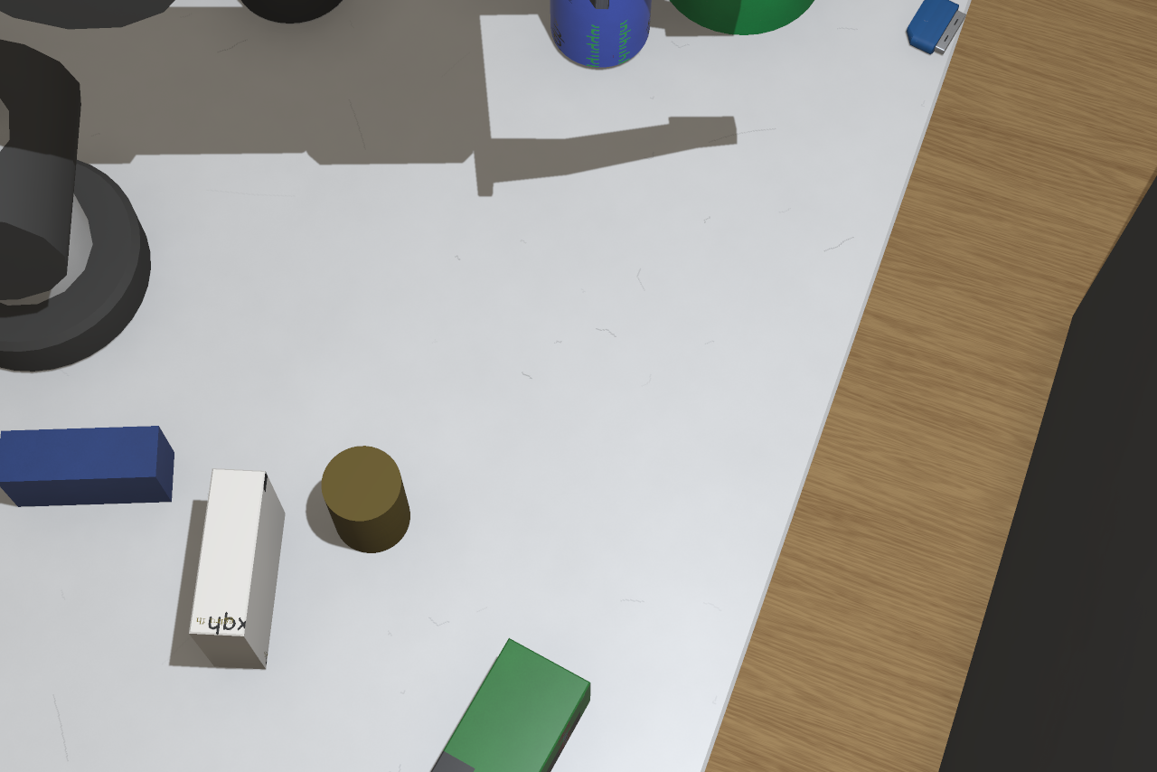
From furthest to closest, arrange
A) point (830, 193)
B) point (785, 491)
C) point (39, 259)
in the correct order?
point (830, 193) > point (785, 491) > point (39, 259)

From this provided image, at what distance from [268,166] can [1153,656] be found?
1.844 feet

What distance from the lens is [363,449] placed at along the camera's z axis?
3.012 ft

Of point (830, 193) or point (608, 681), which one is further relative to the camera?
point (830, 193)

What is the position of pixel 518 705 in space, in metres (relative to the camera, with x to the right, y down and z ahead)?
(-0.030, 0.158, 0.879)

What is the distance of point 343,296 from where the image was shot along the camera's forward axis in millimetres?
1012

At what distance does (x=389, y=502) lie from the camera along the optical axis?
2.975 feet

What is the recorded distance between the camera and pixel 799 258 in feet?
3.35

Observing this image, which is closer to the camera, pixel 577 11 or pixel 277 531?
pixel 277 531

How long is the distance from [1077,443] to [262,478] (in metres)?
0.72

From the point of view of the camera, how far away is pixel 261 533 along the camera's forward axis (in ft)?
2.95

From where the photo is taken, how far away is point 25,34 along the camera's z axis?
3.550ft

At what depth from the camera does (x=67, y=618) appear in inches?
36.95

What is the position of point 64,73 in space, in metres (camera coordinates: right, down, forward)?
(-0.265, -0.161, 0.913)

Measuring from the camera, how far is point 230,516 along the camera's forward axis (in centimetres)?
88.9

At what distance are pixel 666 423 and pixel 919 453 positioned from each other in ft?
2.32

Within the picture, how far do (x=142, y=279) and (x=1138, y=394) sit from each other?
642 millimetres
